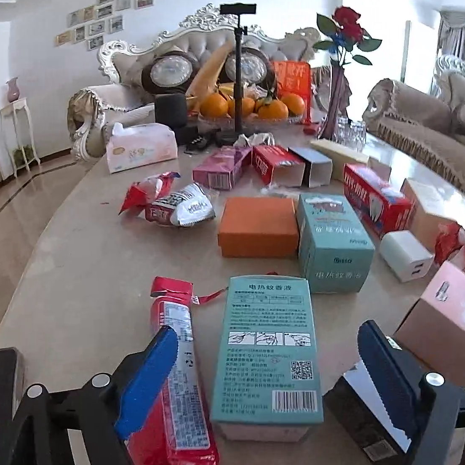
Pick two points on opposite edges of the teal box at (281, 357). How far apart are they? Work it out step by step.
True span ~ 4.6 cm
Edges: (217, 356), (317, 359)
Apparent span = sqrt((317 - 217)**2 + (359 - 356)**2) = 100 px
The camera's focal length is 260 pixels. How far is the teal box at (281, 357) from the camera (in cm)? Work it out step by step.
Depth = focal length * true span / apparent span = 260 * 4.6 / 100 = 12.0 cm
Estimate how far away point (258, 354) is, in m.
0.113
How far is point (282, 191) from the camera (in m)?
0.303
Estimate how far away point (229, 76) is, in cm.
139.8
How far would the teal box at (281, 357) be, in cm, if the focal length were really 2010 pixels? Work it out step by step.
Depth = focal length * true span / apparent span = 2010 * 4.6 / 100 = 92.5 cm
